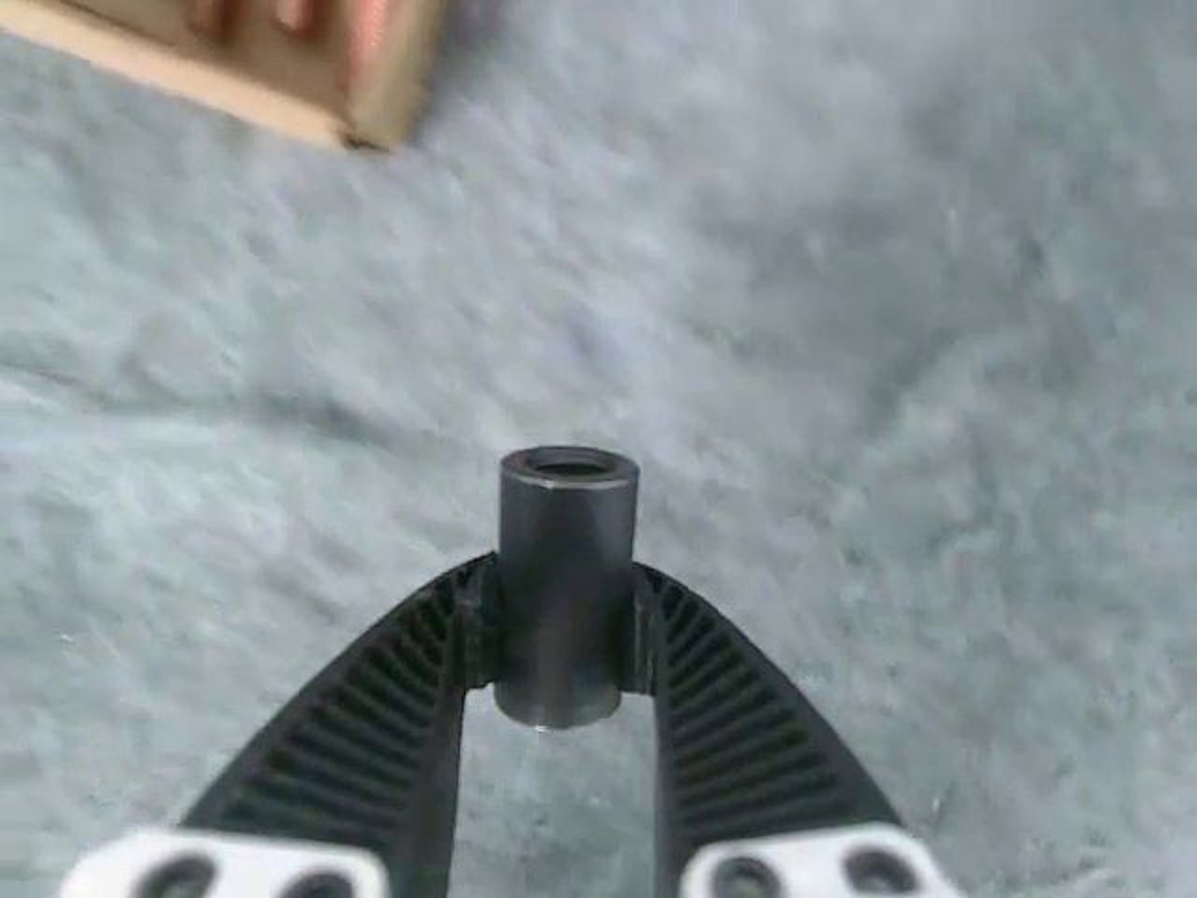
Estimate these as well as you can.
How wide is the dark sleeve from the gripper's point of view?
approx. 1.7 cm
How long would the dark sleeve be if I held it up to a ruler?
approx. 4.0 cm
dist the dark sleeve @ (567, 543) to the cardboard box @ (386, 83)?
approx. 10.7 cm
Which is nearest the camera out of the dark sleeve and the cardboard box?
the dark sleeve
